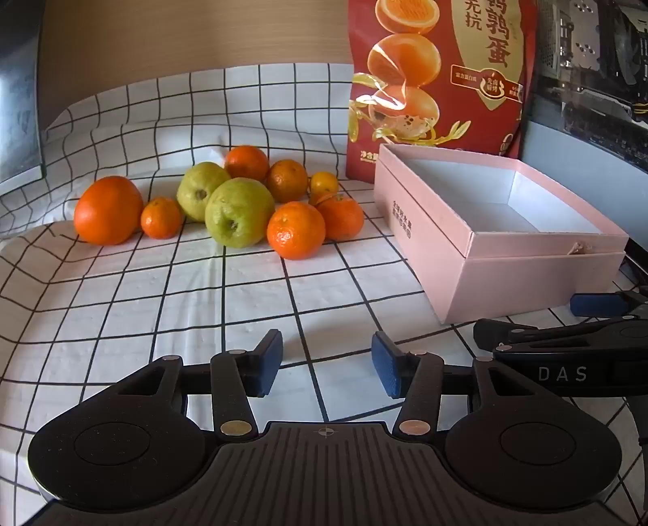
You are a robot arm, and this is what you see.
In this image, the depth of pixel (312, 309) is roughly 19.9 cm.
The camera's distance to pixel (287, 254) comes out to 23.0 cm.
The vector from pixel (287, 254) to pixel (326, 396) has a length of 11.7 cm.
